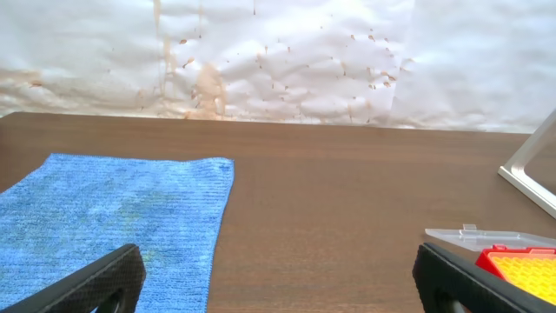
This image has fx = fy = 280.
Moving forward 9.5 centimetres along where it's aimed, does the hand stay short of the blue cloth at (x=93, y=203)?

yes

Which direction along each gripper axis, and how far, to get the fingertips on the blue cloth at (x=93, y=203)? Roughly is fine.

left by 24 centimetres, down by 14 centimetres, forward by 21 centimetres

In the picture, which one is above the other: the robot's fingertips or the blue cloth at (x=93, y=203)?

the blue cloth at (x=93, y=203)

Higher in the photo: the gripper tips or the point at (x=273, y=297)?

the gripper tips

